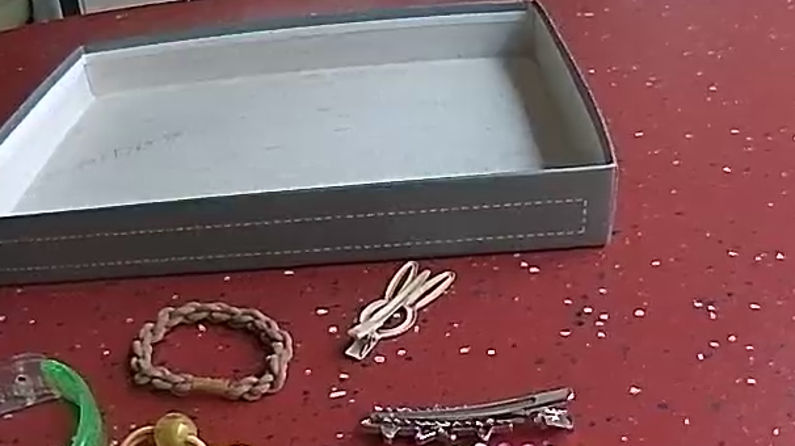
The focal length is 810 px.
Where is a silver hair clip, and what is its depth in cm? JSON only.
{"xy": [541, 408], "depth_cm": 24.0}
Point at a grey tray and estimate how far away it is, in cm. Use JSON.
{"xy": [446, 130], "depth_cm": 40.5}
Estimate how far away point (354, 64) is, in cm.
48.5
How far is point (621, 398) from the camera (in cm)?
25.1
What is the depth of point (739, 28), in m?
0.522
